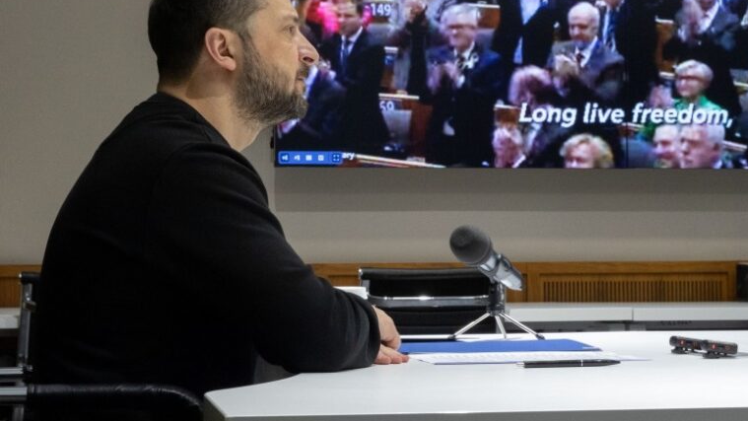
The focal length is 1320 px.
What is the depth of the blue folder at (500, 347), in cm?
220.7
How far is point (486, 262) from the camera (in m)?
2.252
